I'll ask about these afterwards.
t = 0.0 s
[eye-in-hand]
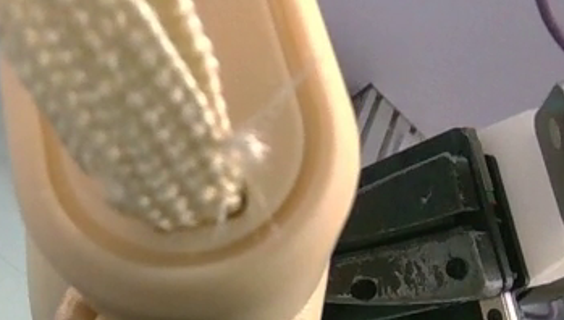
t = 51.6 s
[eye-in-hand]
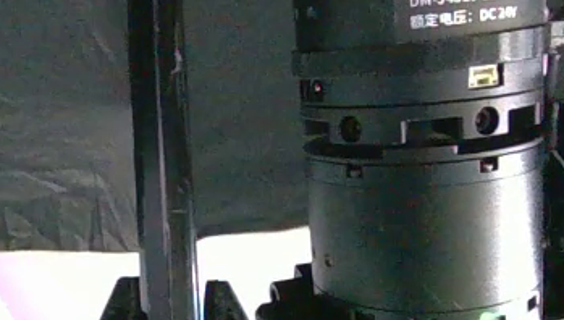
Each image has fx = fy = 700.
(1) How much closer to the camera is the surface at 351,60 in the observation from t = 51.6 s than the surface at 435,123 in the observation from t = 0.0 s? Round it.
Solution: 28 inches.
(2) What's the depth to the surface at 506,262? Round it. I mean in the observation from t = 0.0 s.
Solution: Approximately 10 inches.
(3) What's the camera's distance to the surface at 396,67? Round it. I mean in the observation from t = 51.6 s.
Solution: Approximately 6 inches.
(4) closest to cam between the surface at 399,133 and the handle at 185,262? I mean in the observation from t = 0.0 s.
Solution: The handle at 185,262.
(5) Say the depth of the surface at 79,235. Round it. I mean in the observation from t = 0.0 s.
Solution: Approximately 3 inches.
